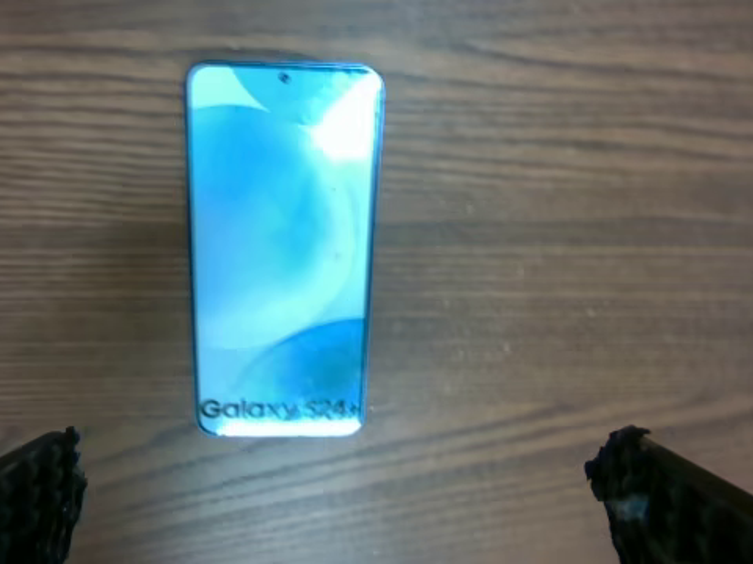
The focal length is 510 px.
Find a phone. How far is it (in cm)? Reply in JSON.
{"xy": [283, 116], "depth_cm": 19.4}
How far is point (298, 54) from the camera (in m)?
0.198
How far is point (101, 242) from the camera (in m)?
0.211
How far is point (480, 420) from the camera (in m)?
0.249
